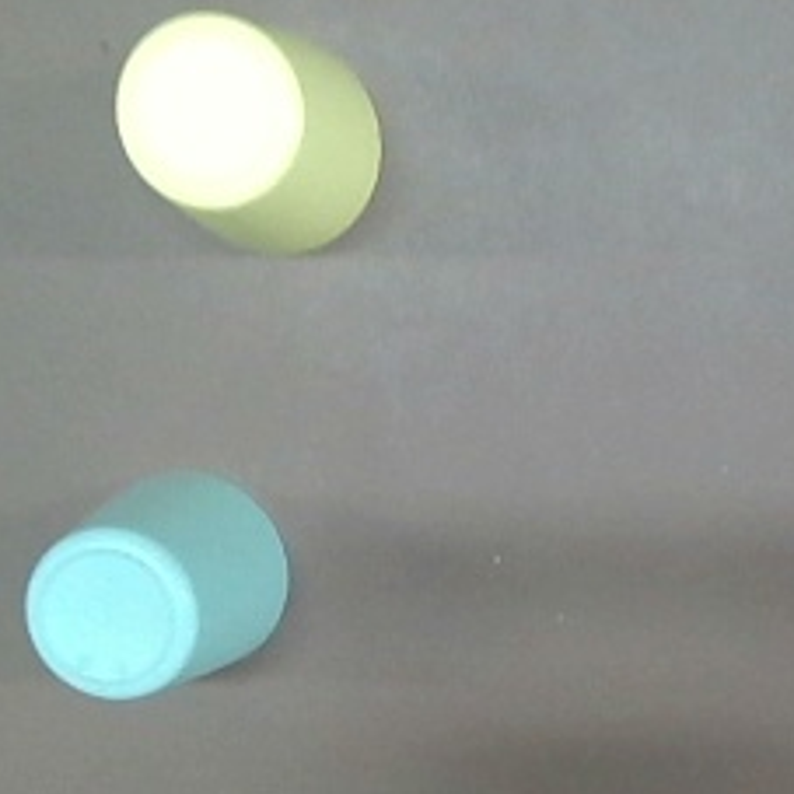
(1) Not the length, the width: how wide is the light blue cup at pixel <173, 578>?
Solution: 6.3 cm
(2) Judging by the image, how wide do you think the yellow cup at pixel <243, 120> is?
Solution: 6.2 cm
